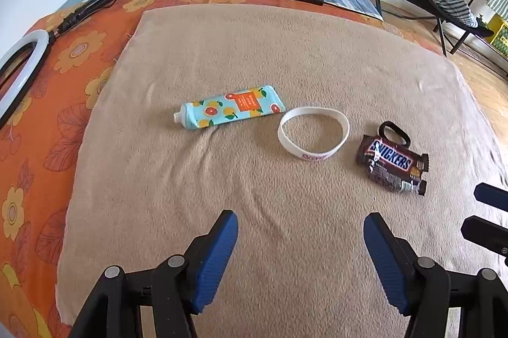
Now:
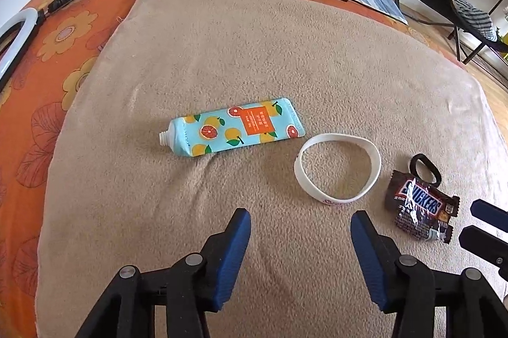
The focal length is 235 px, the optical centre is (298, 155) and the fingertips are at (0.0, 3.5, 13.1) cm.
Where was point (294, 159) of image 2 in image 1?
[277, 128]
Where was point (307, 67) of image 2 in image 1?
[286, 61]
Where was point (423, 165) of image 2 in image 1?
[392, 130]
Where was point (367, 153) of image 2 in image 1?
[339, 122]
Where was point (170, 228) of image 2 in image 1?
[183, 182]
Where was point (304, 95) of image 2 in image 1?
[283, 82]
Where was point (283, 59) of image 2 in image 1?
[266, 57]
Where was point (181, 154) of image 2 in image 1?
[191, 128]
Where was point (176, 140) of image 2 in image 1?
[186, 117]
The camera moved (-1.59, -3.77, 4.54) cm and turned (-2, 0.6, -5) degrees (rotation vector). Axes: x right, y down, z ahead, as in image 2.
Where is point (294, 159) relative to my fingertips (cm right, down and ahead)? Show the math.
Same point in image 1: (277, 128)
Lens distortion: small
Without the rotation = (277, 128) rotated by (2, -0.6, 5) degrees = (277, 118)
Disparity in y = 118 - 159 = -41 px
Pixels from centre = 118 - 155 = -37 px
Depth = (focal length * move down - pixels from centre * move ahead) / disparity = (235 * (-3.77) - (-37) * 4.54) / (-41) = (-885.95 - (-167.98)) / (-41) = -717.97 / (-41) = 17.5 cm
Right of the camera = (x - centre x) * depth / focal length = (294 - 298) * 17.5 / 235 = -0.3 cm
Down from the camera = (y - centre y) * depth / focal length = (159 - 155) * 17.5 / 235 = 0.3 cm
Offset = (right, down, depth) - fingertips = (-0.3, 0.3, 17.5) - (0.0, 3.5, 13.1) = (-0.3, -3.2, 4.4) cm
If I closed now, would that point be between the fingertips? no
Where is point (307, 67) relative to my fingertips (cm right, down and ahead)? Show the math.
Same point in image 1: (286, 61)
Lens distortion: too large to triangulate
Depth by eye ≈ 21.7 cm
Right of the camera ≈ 0.9 cm
Down from the camera ≈ -8.6 cm
Offset = (right, down, depth) - fingertips = (0.9, -8.6, 21.7) - (0.0, 3.5, 13.1) = (0.9, -12.1, 8.6) cm
If I closed now, would that point be between the fingertips? no
